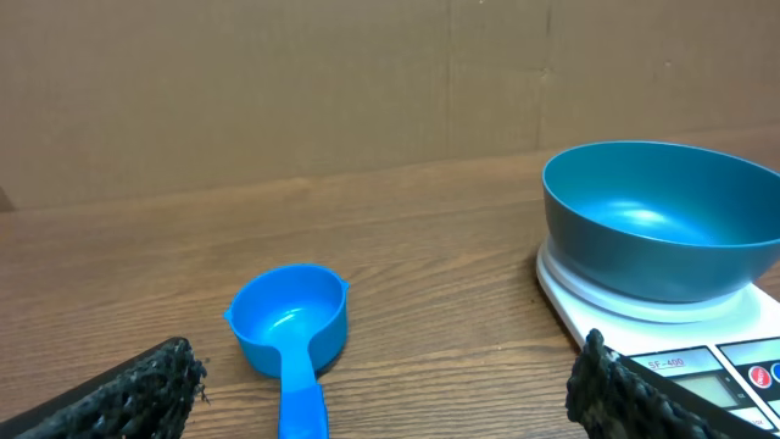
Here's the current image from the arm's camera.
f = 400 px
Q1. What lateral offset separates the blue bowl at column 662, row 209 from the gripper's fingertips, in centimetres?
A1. 24.4cm right.

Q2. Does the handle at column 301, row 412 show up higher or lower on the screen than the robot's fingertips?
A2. Lower.

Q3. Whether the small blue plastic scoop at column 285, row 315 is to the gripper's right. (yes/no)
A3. No.

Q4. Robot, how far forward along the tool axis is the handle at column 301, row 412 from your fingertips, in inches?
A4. 2.9in.

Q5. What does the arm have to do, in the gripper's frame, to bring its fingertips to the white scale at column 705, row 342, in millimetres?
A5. 212mm right; 117mm down; 131mm forward.

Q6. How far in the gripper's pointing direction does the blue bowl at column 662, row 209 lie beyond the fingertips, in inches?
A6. 9.9in.

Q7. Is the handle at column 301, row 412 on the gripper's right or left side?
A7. Left.

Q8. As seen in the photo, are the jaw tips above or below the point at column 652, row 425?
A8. Above.

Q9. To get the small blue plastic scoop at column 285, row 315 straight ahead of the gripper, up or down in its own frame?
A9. Down.

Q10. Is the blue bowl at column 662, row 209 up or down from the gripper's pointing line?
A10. Down.

